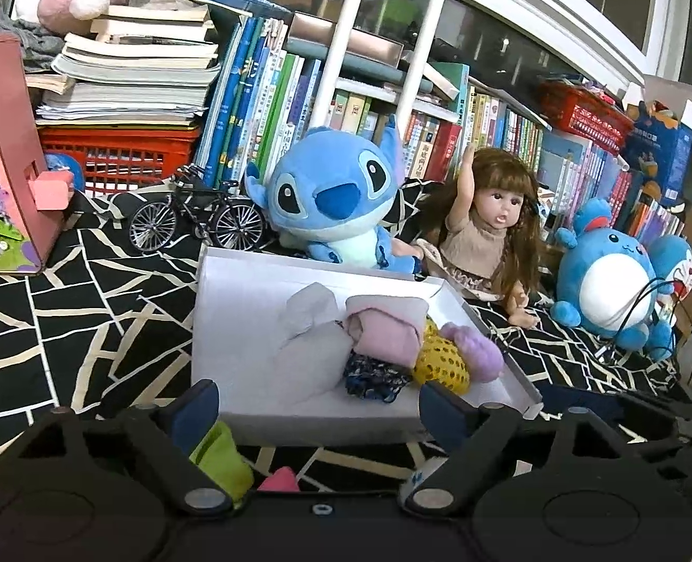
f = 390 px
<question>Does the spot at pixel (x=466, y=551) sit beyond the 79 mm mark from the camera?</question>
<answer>nope</answer>
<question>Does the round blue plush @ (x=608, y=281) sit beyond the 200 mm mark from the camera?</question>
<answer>yep</answer>
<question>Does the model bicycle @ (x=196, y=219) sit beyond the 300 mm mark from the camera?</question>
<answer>yep</answer>
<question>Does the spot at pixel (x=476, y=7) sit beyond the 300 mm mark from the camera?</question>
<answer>yep</answer>
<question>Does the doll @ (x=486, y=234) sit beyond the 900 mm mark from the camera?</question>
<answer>nope</answer>
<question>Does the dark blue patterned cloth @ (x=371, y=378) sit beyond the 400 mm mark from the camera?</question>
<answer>nope</answer>
